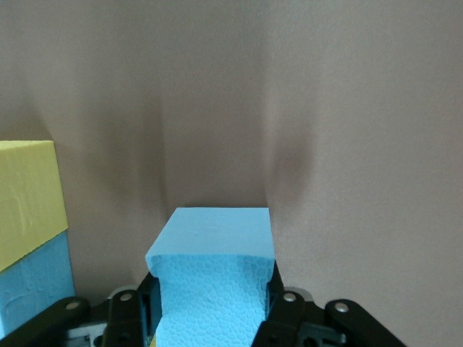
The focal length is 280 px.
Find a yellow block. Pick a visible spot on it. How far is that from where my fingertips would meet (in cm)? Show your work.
Where the fingertips would meet: at (216, 282), depth ≈ 16.4 cm
Yellow block: at (32, 213), depth ≈ 16.8 cm
Forward = object depth - fingertip depth = 16.8 - 16.4 = 0.4 cm
Right of the fingertips ≈ -11.1 cm
Down from the fingertips ≈ -4.0 cm
Distance = √(forward² + right² + down²) = √(0.4² + (-11.1)² + (-4.0)²) = 11.8 cm
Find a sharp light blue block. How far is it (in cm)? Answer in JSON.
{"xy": [36, 281], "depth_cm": 17.4}
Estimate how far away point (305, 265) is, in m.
0.19
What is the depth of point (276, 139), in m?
0.17
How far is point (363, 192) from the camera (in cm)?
17.6
